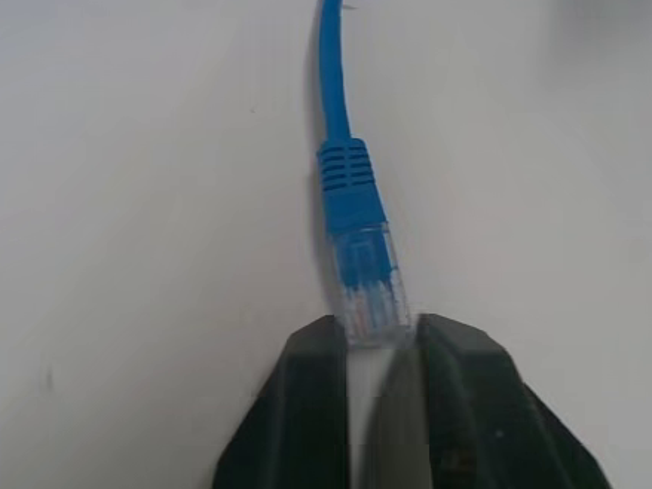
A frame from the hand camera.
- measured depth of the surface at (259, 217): 11.3 cm.
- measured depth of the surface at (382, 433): 9.3 cm.
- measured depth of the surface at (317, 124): 12.7 cm.
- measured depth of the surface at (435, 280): 10.9 cm.
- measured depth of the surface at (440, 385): 7.9 cm.
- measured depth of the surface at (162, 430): 9.0 cm.
